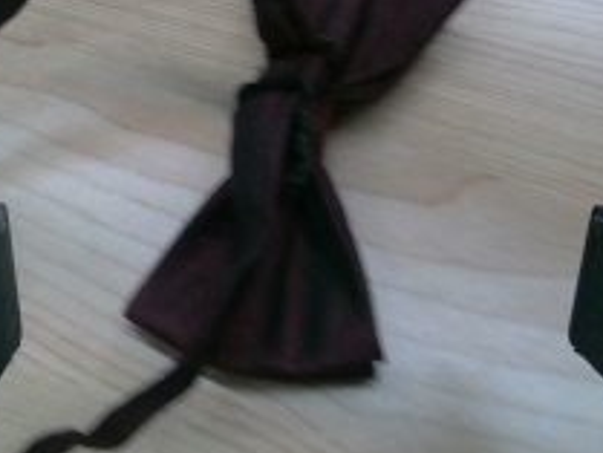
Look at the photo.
Q: Depth of point (494, 18) from the viewer (cm)? Tell me briefly.
A: Looking through the camera, point (494, 18) is about 18.3 cm away.
Q: how far away is point (388, 125) from the camera in this shot
In cm, please. Use a full sentence.
A: Seen from the camera, point (388, 125) lies at a depth of 17.0 cm.
Q: Distance of point (520, 82) from the lens (cm)? Tell me briefly.
A: Point (520, 82) appears at a camera distance of 17.4 cm.
Q: Find the distance between point (437, 226) and the camera. In cm, please. Tell me briefly.
A: The depth at point (437, 226) is 15.8 cm.
Q: How far does point (128, 163) lie from the point of view of this shot (cm)? Tell me briefly.
A: The z-distance from the camera to point (128, 163) is 16.8 cm.
